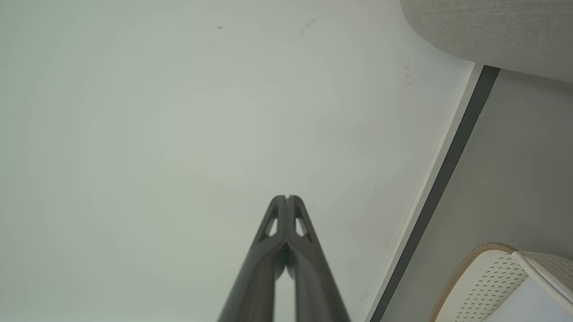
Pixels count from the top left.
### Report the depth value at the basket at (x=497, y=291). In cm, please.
42.8 centimetres

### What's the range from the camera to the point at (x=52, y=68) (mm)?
503 millimetres

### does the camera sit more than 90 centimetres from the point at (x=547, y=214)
nope

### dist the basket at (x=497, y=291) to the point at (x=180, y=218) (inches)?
28.7 inches

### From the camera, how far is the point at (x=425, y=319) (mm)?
686 millimetres

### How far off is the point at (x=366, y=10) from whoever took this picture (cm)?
49.3 centimetres

